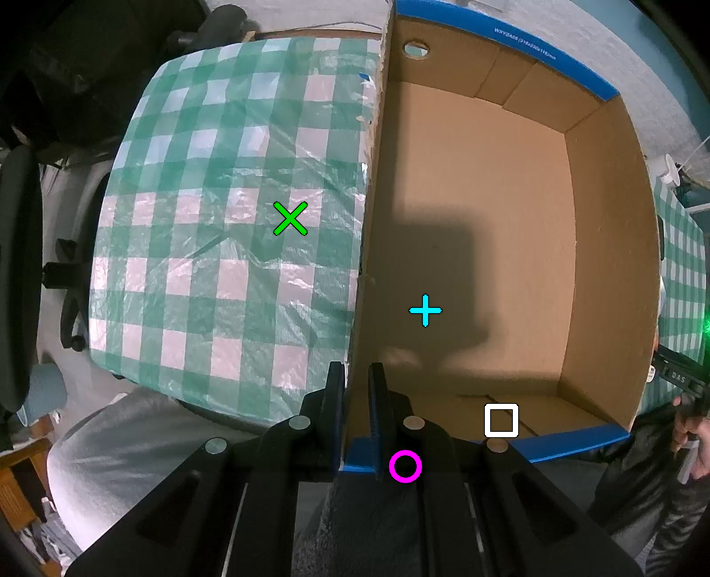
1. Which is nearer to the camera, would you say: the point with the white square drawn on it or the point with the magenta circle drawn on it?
point with the magenta circle drawn on it
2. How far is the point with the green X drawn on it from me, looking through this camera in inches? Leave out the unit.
9.0
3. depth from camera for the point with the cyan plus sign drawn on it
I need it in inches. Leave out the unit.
8.5
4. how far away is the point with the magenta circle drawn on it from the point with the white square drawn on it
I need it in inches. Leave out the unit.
5.8
